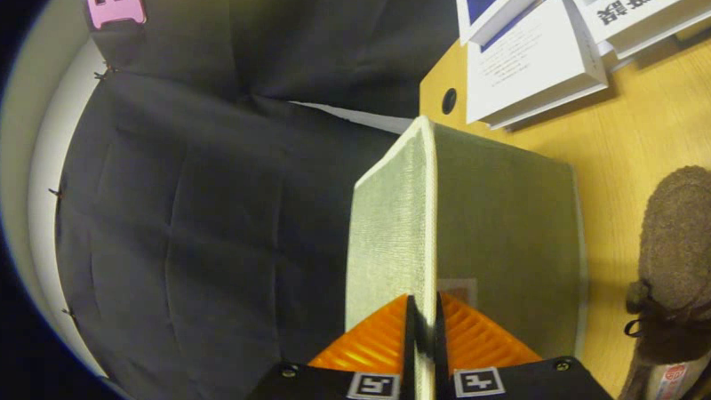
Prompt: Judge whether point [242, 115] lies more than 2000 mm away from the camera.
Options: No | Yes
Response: No

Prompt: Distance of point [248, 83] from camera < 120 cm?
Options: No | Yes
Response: Yes

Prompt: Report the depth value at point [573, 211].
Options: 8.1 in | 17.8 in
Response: 8.1 in

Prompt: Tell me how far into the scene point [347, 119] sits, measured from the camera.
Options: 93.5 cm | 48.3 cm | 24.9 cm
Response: 93.5 cm

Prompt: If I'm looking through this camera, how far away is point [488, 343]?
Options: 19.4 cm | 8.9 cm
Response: 8.9 cm

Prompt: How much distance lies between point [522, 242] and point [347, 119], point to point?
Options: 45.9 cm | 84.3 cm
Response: 84.3 cm

